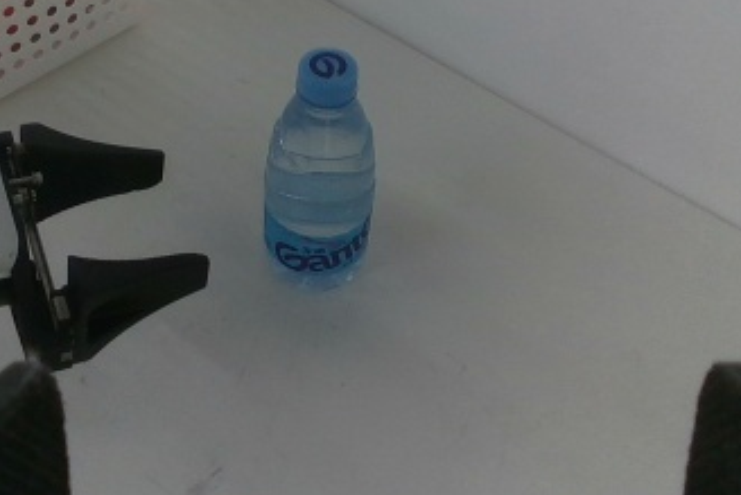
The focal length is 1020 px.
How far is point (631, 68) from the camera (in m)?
0.665
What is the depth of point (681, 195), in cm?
70.1
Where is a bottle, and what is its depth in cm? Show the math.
Location: (321, 168)
Opposite edges: (267, 163), (376, 163)
Apparent size = 376 - 267 = 109 px
Real size ≈ 6.0 cm
Depth = focal length × real size / apparent size = 1020 × 6.0 / 109 = 56.1 cm
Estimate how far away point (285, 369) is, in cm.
58.6
